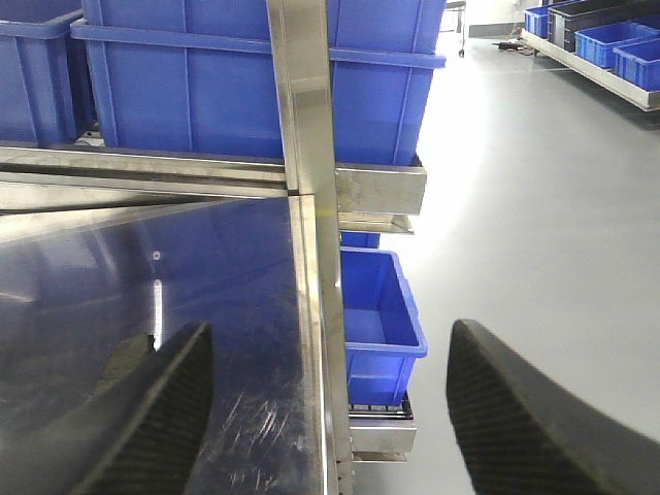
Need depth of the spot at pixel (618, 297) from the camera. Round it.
163 centimeters.
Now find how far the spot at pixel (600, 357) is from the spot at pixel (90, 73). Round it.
141 centimeters.
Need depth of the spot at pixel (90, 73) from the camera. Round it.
68 centimeters.
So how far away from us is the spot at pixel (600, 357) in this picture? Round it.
142 centimeters.
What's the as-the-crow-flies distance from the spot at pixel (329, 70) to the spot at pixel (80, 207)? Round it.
37 centimeters.
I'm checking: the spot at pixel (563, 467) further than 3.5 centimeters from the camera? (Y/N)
Y.
